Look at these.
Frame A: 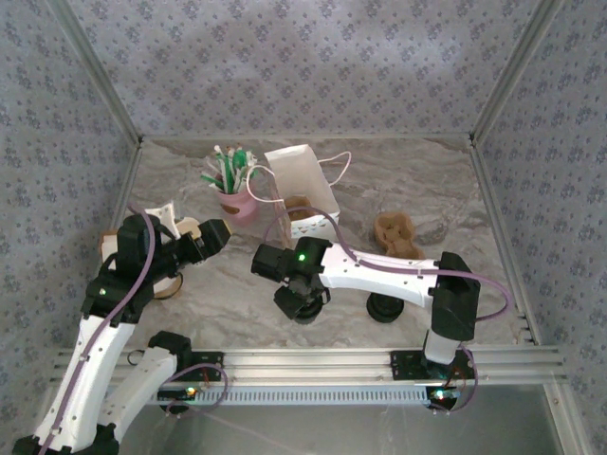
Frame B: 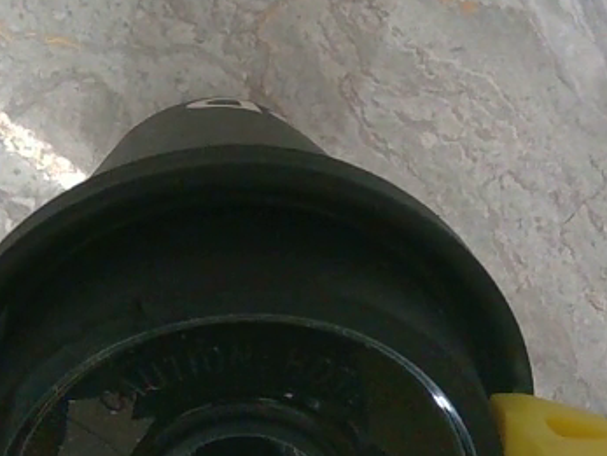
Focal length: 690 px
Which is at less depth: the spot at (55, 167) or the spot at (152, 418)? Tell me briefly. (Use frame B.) The spot at (152, 418) sits closer.
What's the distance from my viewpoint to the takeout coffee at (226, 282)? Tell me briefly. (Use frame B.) 8 cm, roughly.
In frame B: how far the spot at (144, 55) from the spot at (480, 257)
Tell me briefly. I get 12 cm.
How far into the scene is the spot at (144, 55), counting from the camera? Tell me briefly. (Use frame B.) It's 18 cm away.
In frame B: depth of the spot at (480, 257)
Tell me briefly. It's 22 cm away.
